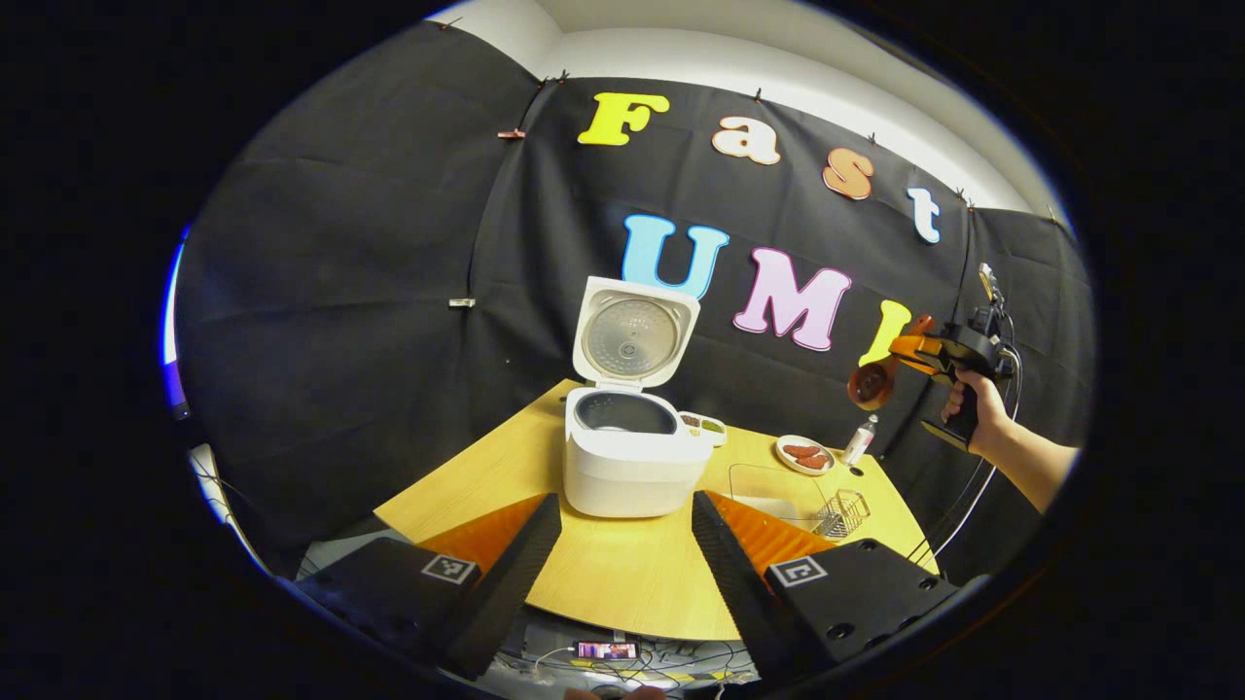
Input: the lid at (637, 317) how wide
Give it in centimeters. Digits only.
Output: 23.7
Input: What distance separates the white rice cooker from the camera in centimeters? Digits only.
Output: 42.1
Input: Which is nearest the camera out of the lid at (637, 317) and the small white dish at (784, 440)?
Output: lid
